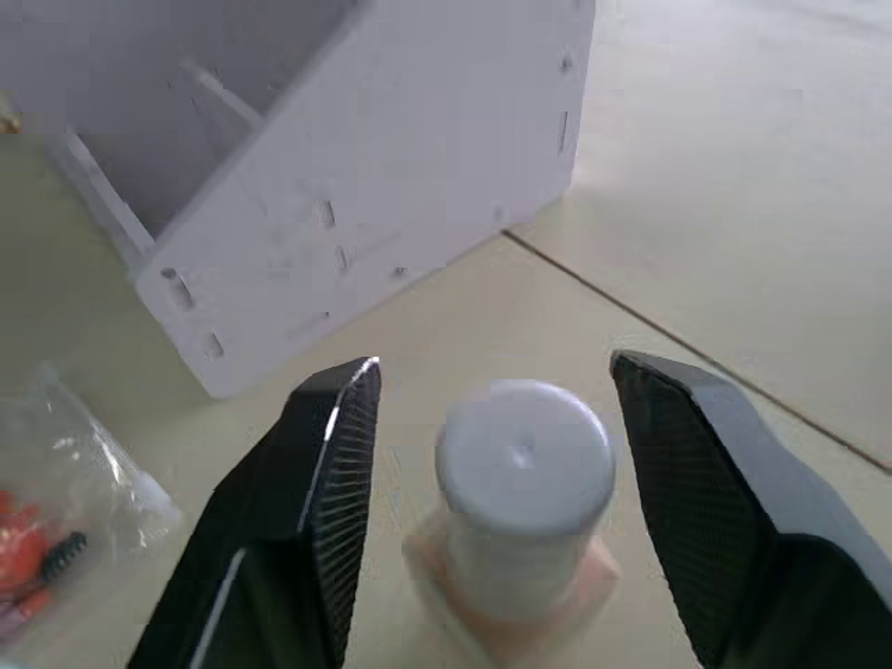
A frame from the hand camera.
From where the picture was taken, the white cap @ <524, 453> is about 9 cm away.
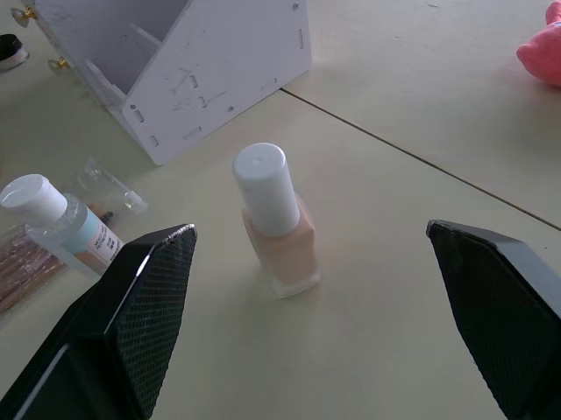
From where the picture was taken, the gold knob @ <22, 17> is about 35 cm away.
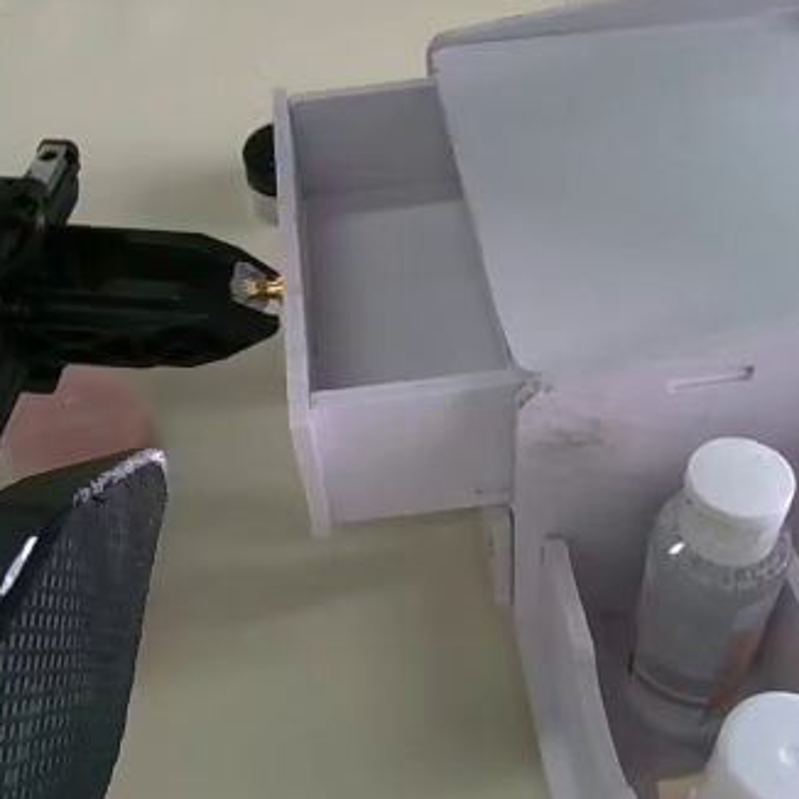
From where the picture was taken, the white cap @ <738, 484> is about 21 cm away.
